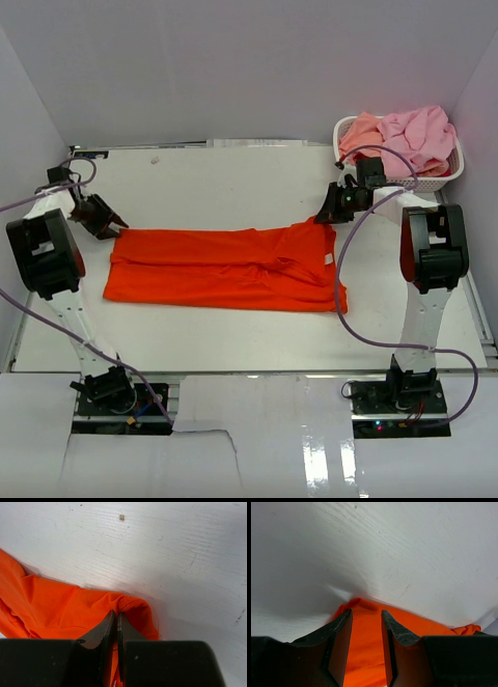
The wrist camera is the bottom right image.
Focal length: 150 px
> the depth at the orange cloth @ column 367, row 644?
8.6 inches.
